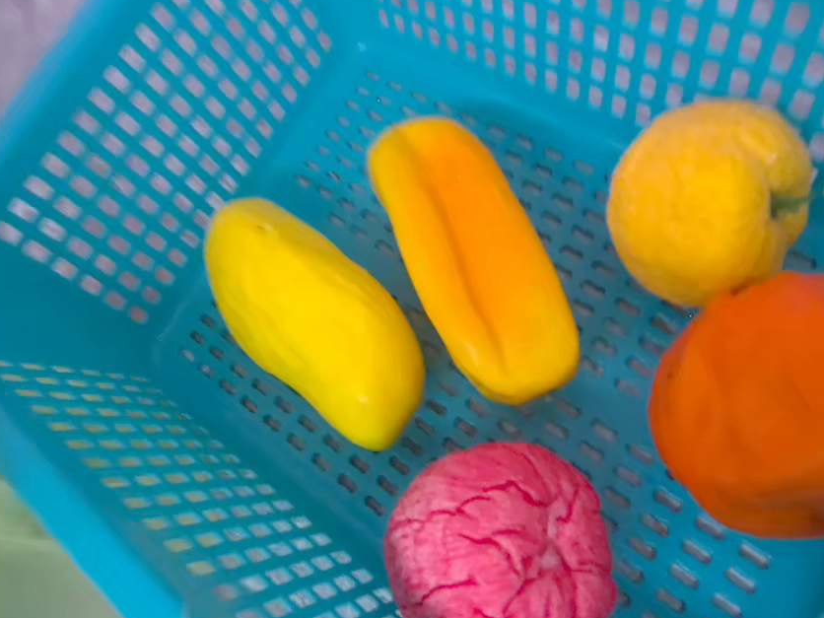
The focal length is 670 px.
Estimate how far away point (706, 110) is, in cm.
22.1
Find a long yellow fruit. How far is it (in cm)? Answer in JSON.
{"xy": [472, 248], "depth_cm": 24.4}
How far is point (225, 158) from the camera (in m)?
0.325
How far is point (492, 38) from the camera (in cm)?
29.4
